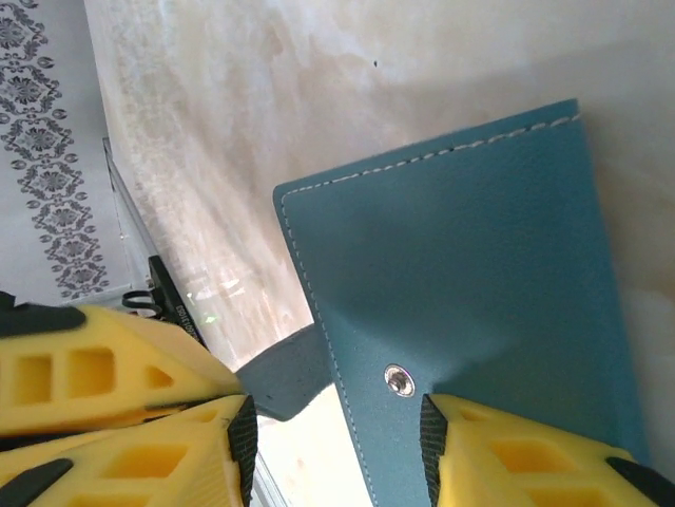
[request] What's the z-distance of the spot at (404, 456) from the camera (centimetres)? A rough figure will do. Just the number.
[reply] 11
[request] What's the z-distance of the snap stud located at (398, 380) from the camera (centimetres)? A rough figure will do. Just the number.
[reply] 10
[request] What's the z-distance of the spot at (615, 43) from the camera (centimetres)? A rough figure will do. Just the number.
[reply] 6
[request] What's the z-distance of the spot at (639, 356) from the camera (centimetres)? A rough figure will do. Just the number.
[reply] 7
[request] What's the z-distance of the spot at (349, 363) from the camera (centimetres)? A rough figure will do. Just the number.
[reply] 11
[request] What's the z-distance of the spot at (548, 355) from the camera (centimetres)? A rough figure will do. Just the number.
[reply] 7
[request] Let me know the depth of the spot at (603, 107). Answer in centimetres. A rough figure will do. Just the number.
[reply] 6
